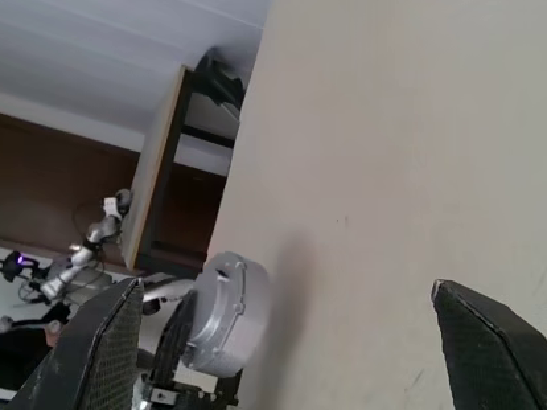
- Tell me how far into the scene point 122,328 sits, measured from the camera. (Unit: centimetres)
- 9 centimetres
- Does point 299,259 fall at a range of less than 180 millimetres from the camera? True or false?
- false
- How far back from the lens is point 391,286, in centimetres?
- 28 centimetres
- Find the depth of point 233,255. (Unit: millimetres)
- 400 millimetres
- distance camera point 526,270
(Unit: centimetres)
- 20 centimetres
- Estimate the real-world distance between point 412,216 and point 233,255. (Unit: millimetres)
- 163 millimetres
